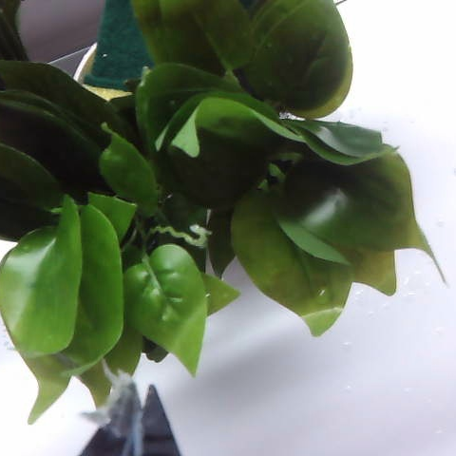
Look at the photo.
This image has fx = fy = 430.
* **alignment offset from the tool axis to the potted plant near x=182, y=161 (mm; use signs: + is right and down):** (+9, -23)
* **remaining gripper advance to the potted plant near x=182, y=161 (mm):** 88
